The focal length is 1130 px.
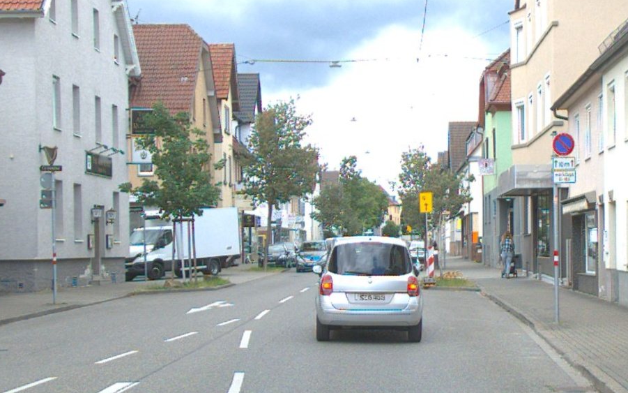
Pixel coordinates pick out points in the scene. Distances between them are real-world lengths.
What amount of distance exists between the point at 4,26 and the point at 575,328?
874 inches

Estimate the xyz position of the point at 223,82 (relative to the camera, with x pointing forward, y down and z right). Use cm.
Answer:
(7073, -665, -554)

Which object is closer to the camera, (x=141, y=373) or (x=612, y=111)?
(x=141, y=373)

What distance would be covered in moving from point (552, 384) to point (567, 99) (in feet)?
63.3

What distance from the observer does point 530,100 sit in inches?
1656

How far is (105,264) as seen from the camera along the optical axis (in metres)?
42.5

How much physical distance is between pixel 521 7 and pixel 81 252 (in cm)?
1925

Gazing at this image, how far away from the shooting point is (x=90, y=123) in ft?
132

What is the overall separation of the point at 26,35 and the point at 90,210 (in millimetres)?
7190

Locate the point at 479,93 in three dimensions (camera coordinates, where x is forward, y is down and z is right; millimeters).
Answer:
(64494, -5682, 9545)

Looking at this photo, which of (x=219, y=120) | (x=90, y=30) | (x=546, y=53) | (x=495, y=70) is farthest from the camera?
(x=219, y=120)

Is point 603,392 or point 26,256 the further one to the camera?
point 26,256

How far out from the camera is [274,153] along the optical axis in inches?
2432

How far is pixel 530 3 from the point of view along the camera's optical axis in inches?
1650

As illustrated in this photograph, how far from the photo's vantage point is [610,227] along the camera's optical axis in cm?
2516

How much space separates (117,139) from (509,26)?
51.7 ft

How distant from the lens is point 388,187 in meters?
62.0

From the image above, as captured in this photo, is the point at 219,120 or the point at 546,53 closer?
the point at 546,53

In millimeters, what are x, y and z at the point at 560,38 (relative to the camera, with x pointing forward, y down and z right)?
(35370, -4812, 7832)

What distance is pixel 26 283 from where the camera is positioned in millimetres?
34696

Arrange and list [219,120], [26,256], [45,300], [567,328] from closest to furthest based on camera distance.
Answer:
[567,328], [45,300], [26,256], [219,120]

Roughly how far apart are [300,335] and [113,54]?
2750 centimetres

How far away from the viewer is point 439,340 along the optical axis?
686 inches
